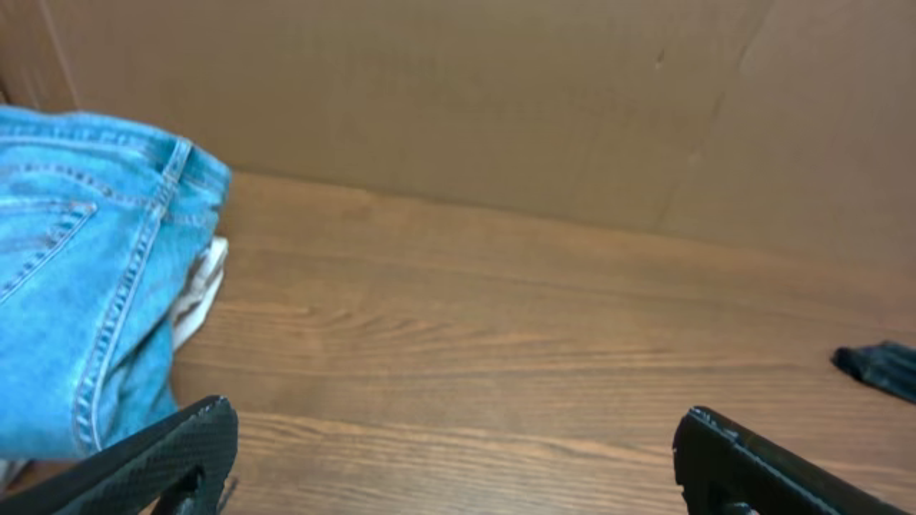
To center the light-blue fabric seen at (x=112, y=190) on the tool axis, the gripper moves 10.9 inches to the left and 1.6 inches down.
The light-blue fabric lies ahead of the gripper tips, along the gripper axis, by 11.1 inches.
